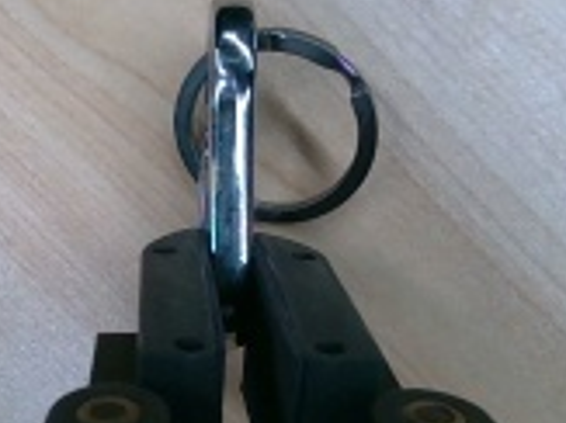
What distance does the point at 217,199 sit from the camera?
0.307 ft

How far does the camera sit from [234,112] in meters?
0.091

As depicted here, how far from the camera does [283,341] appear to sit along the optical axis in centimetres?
8.1

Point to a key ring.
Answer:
(283,123)

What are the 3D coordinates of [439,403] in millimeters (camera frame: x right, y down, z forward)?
(15, 19, 76)

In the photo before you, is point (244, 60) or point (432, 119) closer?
point (244, 60)

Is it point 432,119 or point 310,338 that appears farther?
point 432,119

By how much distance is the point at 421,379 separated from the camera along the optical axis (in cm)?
12.4

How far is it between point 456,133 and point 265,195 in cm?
3.1

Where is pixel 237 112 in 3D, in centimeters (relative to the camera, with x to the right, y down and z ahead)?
(-0.6, -1.2, 9.1)

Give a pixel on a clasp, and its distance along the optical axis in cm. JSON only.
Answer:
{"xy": [227, 143], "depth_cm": 9.1}

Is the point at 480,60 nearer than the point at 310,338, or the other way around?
the point at 310,338

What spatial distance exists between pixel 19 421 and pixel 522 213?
0.286 ft

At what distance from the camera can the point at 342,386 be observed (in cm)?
7.7

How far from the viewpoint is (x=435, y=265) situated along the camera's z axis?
0.124 metres

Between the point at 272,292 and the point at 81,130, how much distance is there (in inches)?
1.93

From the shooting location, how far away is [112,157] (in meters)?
0.120

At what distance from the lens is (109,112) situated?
120 mm

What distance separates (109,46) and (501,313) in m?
0.075
